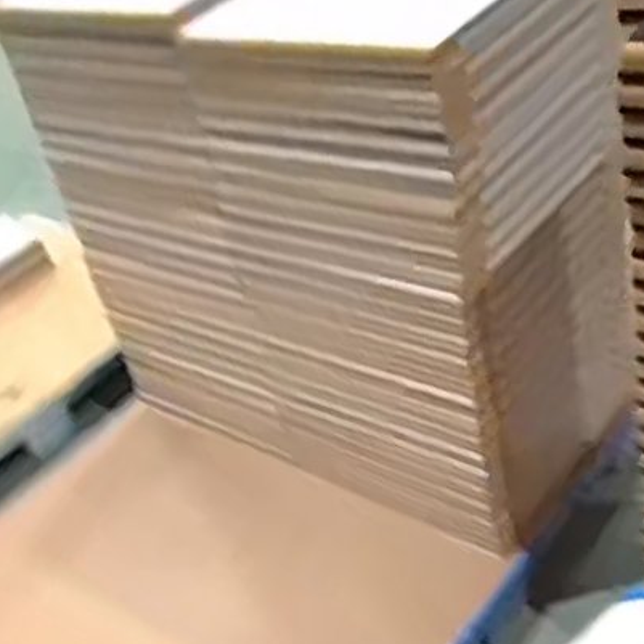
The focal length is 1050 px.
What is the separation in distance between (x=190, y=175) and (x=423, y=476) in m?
0.65

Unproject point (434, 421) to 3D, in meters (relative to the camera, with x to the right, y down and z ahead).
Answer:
(0.181, 0.160, 1.690)

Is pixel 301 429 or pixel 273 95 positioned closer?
pixel 273 95

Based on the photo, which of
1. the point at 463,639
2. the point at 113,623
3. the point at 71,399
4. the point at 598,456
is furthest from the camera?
the point at 71,399

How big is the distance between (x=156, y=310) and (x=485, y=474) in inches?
30.42

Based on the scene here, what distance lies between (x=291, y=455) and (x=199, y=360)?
10.44 inches

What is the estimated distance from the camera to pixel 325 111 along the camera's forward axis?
1464 mm

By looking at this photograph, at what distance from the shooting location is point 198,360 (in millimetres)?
2115

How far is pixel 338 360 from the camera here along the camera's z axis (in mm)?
1787

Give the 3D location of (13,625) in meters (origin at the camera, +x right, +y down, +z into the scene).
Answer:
(-0.541, 0.533, 1.854)

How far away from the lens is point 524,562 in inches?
69.23

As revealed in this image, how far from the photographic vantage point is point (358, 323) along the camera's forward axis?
1.68 m

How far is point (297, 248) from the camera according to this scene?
1674 mm

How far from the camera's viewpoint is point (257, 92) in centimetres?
154.2

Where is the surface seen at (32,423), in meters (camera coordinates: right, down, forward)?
(-0.692, 0.242, 2.524)

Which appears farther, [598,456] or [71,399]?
[71,399]

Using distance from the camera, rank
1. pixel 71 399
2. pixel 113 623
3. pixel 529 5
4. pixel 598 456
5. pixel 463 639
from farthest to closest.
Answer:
1. pixel 71 399
2. pixel 598 456
3. pixel 113 623
4. pixel 463 639
5. pixel 529 5

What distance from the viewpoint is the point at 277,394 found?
1.98 m

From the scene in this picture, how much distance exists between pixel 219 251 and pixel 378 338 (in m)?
0.36

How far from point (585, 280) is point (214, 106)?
710 millimetres

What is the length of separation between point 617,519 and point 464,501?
1.184ft

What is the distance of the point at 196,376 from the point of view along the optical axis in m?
2.15

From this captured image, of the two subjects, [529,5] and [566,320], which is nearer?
[529,5]
